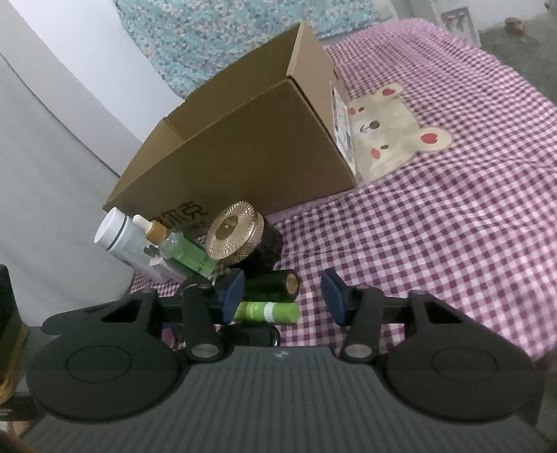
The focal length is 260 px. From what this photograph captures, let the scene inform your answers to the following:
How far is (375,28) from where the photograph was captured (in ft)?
1.342

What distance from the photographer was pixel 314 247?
0.686 ft

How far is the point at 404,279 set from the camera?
0.150 metres

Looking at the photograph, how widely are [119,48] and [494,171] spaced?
5.274 ft

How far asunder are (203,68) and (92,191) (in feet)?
3.019

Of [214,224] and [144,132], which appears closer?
[214,224]

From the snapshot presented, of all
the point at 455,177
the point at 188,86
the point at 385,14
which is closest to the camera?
the point at 455,177

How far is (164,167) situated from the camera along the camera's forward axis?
0.220 m

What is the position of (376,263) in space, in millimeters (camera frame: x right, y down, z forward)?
(63, 33, 168)

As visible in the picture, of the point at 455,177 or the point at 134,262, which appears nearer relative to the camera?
the point at 455,177

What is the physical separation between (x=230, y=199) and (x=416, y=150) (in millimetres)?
179

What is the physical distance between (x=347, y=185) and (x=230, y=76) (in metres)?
0.266

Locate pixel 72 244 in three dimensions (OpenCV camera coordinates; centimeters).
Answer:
(-97.0, 13.4, 90.0)

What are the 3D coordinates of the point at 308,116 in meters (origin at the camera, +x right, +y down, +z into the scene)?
(0.017, -0.067, 0.168)

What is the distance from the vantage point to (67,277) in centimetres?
84.1

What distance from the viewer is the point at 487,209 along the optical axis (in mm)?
137

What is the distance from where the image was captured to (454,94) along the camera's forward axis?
0.208m

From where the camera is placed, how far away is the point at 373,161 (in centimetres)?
22.4

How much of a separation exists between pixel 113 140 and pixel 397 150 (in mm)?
1224

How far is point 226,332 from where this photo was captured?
18.9 cm

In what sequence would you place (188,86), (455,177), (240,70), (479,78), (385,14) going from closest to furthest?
(455,177) < (479,78) < (240,70) < (385,14) < (188,86)

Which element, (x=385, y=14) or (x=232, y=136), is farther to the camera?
(x=385, y=14)

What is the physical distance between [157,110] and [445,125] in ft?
4.393
